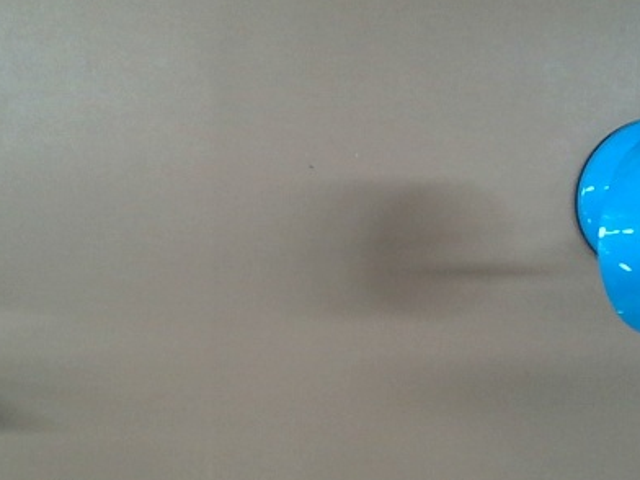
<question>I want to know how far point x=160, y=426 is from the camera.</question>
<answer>Maybe 60.1 cm.</answer>
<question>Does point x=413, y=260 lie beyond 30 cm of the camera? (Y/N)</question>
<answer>Y</answer>
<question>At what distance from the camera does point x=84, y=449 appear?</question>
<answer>That's 60.2 cm.</answer>
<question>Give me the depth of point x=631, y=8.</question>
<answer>Maybe 55.9 cm.</answer>
